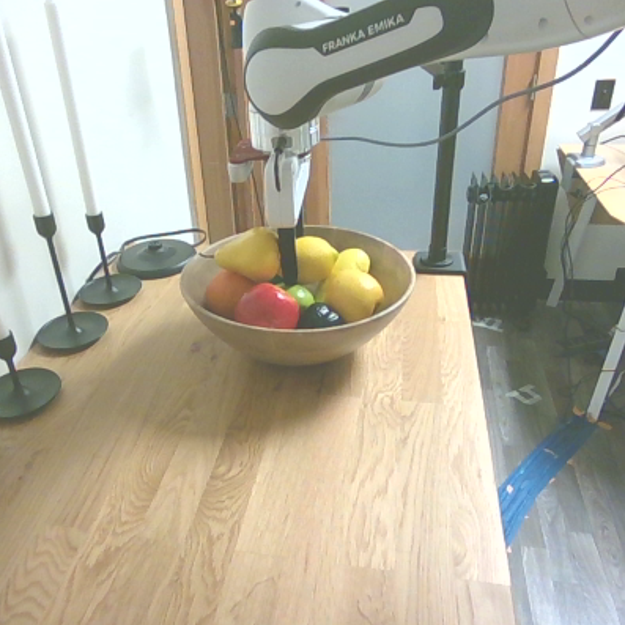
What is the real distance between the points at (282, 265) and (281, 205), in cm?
11.2
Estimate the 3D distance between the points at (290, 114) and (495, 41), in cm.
19.5
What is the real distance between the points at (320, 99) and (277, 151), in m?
0.12
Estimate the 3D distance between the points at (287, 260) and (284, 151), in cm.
14.2
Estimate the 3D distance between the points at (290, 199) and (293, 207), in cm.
1.1
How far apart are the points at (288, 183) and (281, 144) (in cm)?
5.1
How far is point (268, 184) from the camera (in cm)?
72.2
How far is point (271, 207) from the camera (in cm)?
73.1
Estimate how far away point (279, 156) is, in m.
0.72
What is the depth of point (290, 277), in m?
0.83
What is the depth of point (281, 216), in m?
0.73
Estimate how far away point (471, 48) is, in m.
0.52
